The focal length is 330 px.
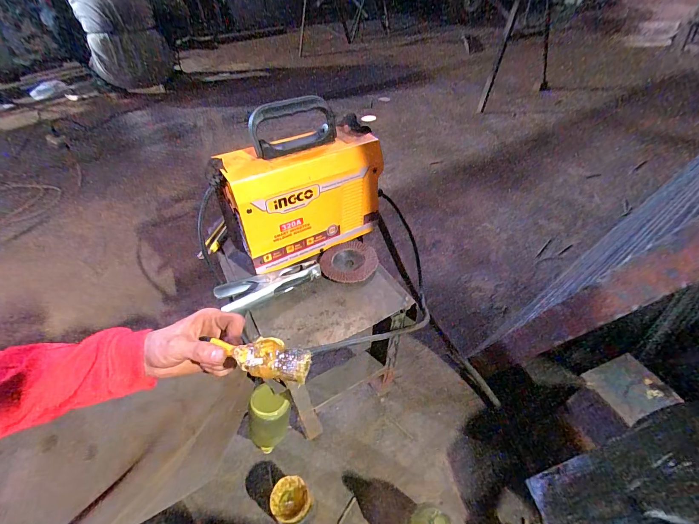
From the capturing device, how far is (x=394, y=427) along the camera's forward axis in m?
0.66

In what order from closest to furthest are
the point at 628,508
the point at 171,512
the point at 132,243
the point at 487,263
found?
1. the point at 628,508
2. the point at 171,512
3. the point at 487,263
4. the point at 132,243

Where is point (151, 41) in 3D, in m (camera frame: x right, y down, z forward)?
(-1.162, -1.294, 1.927)

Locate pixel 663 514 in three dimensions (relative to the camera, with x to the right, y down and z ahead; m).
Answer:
(0.379, 0.305, 0.397)

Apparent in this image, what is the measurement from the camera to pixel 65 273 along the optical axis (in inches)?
39.78

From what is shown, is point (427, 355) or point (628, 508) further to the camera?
point (427, 355)

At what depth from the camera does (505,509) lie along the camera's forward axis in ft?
1.81

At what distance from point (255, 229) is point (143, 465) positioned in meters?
0.32

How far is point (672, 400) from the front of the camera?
1.543 feet

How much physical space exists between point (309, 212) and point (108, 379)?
13.15 inches

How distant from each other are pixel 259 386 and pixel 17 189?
164.6 cm

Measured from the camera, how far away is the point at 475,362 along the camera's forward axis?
0.71 meters

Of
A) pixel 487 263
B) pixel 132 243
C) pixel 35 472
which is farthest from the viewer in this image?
pixel 132 243

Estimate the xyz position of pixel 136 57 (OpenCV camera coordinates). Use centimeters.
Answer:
(-123.2, -118.3, 189.7)

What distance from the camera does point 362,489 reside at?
1.927ft

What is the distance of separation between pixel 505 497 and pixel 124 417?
603 millimetres

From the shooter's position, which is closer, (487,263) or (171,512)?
(171,512)

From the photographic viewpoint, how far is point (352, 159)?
524 millimetres

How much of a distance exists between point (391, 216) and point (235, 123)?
52.51 inches

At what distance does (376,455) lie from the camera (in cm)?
62.4

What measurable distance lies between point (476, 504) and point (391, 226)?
738 millimetres

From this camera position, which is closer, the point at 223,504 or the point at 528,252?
the point at 223,504

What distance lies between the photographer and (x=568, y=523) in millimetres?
428
